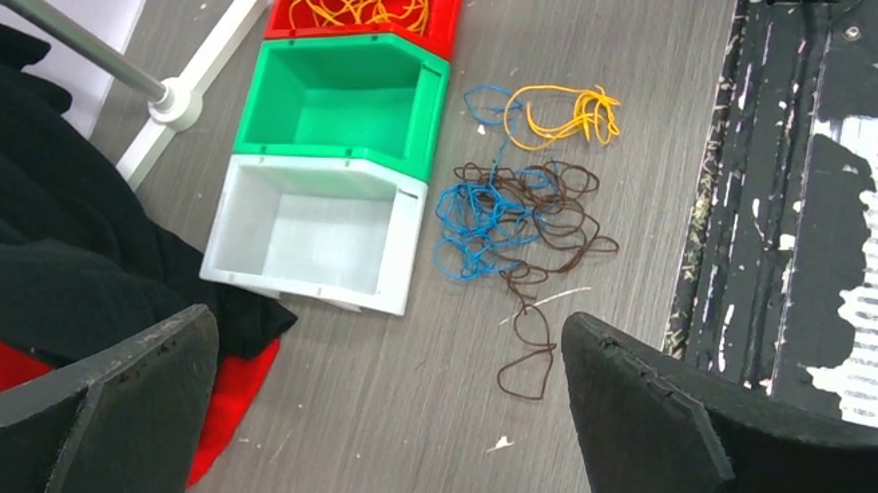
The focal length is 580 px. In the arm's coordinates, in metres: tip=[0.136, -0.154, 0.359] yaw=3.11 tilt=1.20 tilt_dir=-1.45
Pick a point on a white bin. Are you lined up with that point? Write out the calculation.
White bin: at (316, 229)
Spot straight below the gripper: (549, 393)
Gap right in the image ≈ -0.215 m
Gap up in the image ≈ 0.165 m
Image right, in the arm's axes = (cos(yaw), sin(yaw)) = (cos(3.11), sin(3.11)) = (-1.000, 0.032)
Image up, in the arm's axes = (-sin(yaw), cos(yaw)) = (-0.032, -1.000)
Move = gap right × image right + gap up × image up = -0.215 × (-1.000, 0.032) + 0.165 × (-0.032, -1.000) = (0.210, -0.172) m
Goal = tip + move = (0.136, -0.154) + (0.210, -0.172) = (0.346, -0.326) m
Length of the move = √(0.210² + (-0.172)²) = 0.271 m
Lined up (within 0.02 m)? 0.271 ≥ 0.02, so no
